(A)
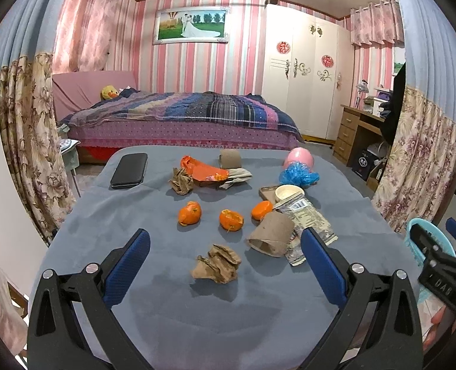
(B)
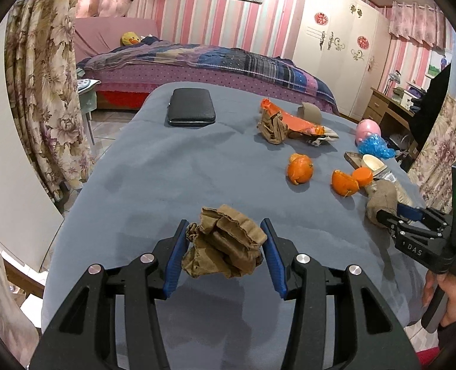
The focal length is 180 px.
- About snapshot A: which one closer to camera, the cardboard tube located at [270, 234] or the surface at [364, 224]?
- The cardboard tube located at [270, 234]
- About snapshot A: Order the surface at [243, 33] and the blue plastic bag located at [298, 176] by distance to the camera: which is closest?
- The blue plastic bag located at [298, 176]
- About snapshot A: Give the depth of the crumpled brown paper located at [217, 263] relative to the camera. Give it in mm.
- ~212 mm
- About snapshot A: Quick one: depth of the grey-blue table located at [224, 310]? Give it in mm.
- ~179 mm
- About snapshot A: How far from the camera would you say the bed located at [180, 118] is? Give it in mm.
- ~1224 mm
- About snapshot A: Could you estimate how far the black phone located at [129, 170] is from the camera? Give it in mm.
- ~405 mm
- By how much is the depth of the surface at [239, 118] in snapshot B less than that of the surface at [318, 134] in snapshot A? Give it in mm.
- 2349 mm
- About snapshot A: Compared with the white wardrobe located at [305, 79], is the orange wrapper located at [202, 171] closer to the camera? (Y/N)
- Y
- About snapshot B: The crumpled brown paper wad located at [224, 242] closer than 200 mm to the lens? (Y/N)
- Y
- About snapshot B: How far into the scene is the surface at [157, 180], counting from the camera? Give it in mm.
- ~185 mm
